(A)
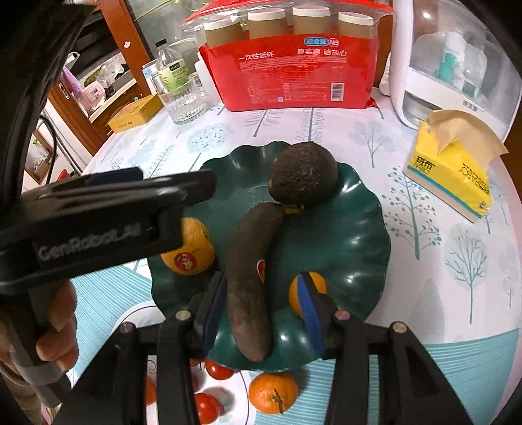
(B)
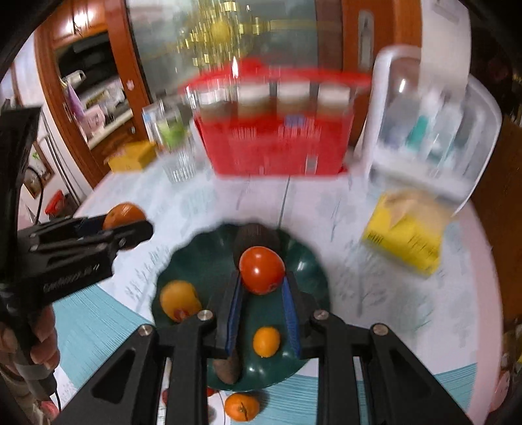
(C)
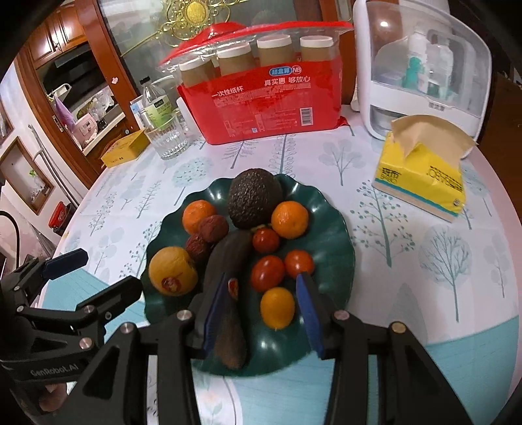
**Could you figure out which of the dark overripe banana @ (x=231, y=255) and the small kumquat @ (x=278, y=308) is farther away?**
The dark overripe banana lies farther out.

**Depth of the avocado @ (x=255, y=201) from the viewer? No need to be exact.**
The camera is 209 millimeters from the avocado @ (x=255, y=201).

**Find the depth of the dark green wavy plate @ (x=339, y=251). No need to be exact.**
Roughly 185 millimeters.

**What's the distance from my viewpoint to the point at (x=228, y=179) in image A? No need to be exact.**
The point at (x=228, y=179) in image A sits about 238 millimeters away.

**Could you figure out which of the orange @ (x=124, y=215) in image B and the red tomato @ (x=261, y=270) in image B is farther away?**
That's the orange.

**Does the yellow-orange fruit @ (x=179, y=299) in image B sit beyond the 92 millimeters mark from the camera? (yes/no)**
Yes.

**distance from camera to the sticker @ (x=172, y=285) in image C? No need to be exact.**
178 millimeters from the camera.

